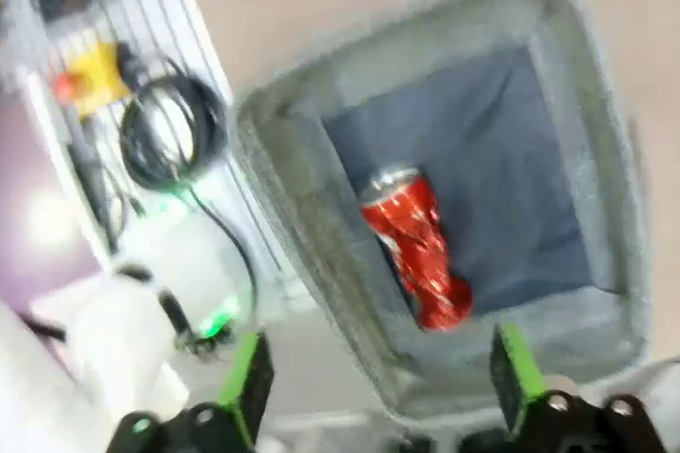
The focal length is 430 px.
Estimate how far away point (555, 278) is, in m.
0.332
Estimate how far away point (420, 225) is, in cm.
29.6
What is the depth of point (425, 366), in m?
0.368
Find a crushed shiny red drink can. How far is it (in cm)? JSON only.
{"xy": [399, 201], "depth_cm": 28.5}
